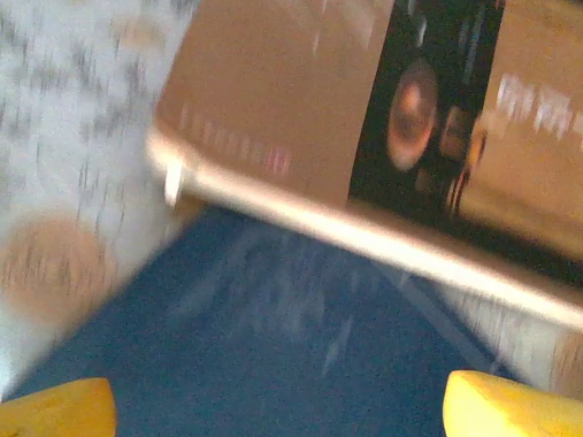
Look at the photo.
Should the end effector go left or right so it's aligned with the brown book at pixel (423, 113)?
right

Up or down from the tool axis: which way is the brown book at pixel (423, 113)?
up

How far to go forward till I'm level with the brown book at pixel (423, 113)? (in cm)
9.1

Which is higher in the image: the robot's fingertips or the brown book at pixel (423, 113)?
the brown book at pixel (423, 113)

